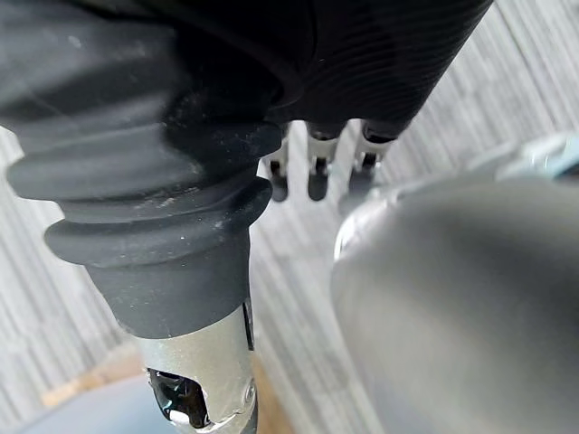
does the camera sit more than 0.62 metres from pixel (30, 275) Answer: yes
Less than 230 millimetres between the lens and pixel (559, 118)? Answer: no
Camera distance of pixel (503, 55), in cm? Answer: 51.2 centimetres
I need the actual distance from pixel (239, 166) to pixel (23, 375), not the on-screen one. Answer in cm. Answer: 138.1 centimetres
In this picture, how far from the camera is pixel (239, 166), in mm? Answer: 62 millimetres
